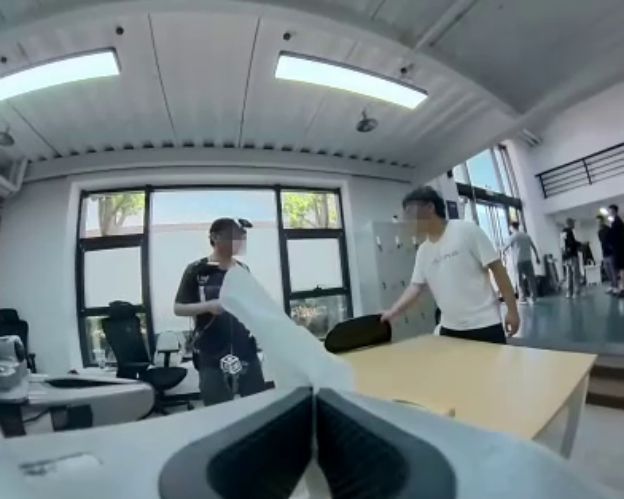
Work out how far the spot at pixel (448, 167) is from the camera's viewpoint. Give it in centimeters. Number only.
285.1
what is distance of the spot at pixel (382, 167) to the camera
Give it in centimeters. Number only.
329.3
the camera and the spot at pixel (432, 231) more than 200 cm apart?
nope
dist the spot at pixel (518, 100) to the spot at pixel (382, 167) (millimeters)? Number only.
1888
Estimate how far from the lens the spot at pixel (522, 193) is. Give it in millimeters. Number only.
4408
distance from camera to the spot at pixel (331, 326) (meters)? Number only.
3.139
